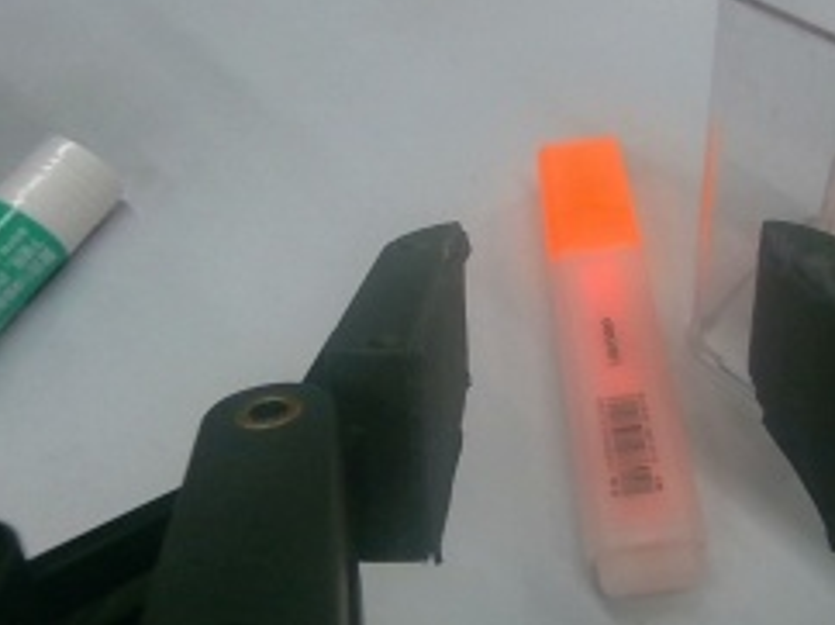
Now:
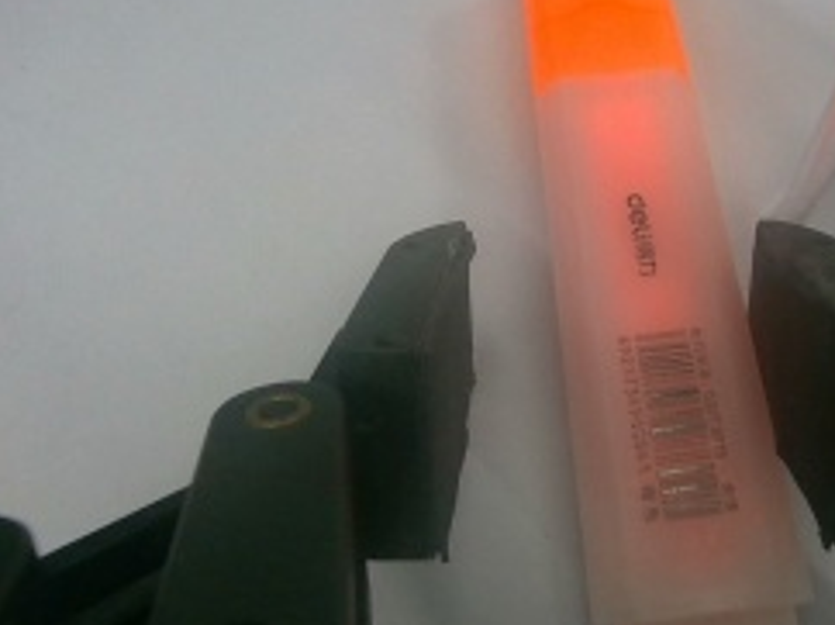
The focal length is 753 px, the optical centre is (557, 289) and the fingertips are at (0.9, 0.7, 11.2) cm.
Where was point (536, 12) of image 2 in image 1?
[549, 208]
